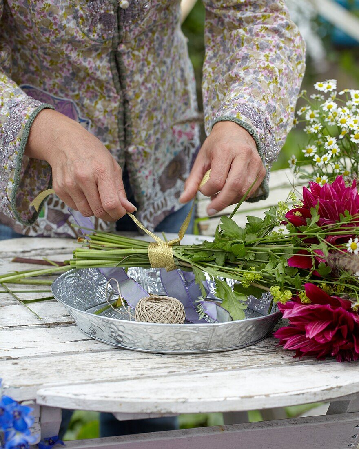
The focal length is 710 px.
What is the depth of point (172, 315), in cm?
98.3
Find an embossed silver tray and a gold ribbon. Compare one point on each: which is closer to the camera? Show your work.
Embossed silver tray: pixel (148, 334), depth ≈ 92.5 cm
Gold ribbon: pixel (156, 246), depth ≈ 106.0 cm
Depths: 92.5 < 106.0
Closer to the camera: embossed silver tray
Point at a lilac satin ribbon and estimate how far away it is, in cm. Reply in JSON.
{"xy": [167, 281], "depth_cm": 106.8}
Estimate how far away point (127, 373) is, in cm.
89.5
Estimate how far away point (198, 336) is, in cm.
92.2
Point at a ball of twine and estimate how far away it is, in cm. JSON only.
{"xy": [160, 310], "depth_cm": 98.1}
